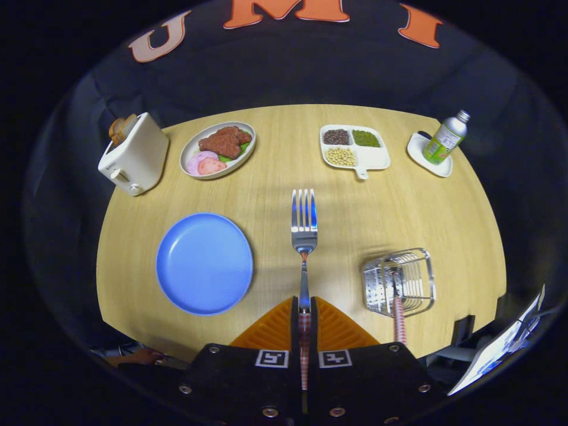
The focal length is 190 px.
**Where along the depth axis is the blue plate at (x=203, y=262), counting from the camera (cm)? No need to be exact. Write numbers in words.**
Thirty-two centimetres

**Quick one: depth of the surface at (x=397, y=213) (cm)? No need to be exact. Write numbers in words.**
Thirty-two centimetres

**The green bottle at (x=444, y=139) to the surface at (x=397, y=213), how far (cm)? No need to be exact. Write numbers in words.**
Twenty-four centimetres

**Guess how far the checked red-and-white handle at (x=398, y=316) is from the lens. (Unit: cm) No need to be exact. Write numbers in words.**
Sixteen centimetres

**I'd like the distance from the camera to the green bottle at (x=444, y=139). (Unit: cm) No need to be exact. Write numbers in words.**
Twenty-nine centimetres

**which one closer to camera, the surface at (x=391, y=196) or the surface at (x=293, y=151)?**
The surface at (x=391, y=196)

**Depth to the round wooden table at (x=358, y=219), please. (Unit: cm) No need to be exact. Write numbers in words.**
Thirty-three centimetres

